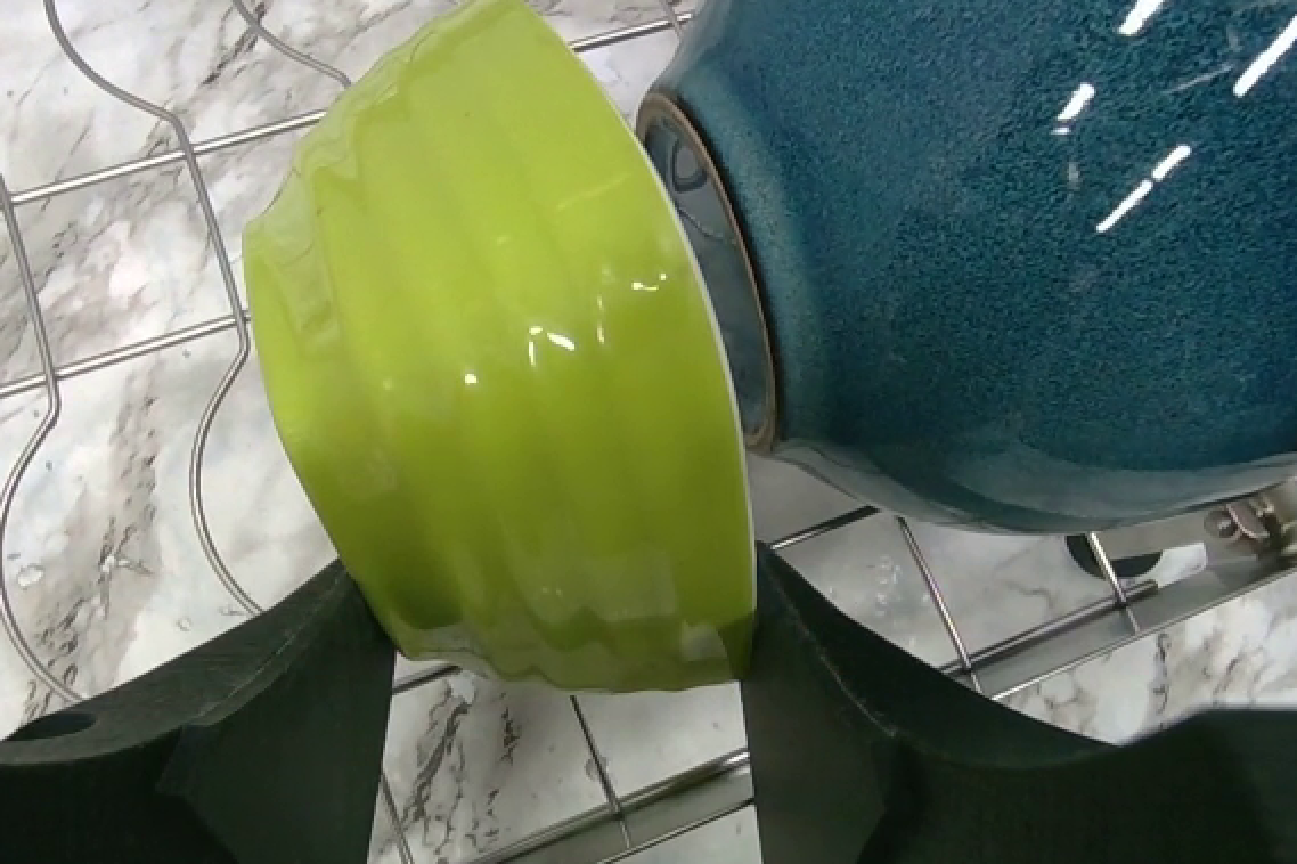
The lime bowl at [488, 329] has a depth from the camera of 10 centimetres.
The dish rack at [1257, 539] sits 17 centimetres from the camera.
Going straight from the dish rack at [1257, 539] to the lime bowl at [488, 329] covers 16 centimetres.
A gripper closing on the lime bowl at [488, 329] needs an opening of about 5 centimetres.
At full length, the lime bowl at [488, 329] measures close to 9 centimetres.
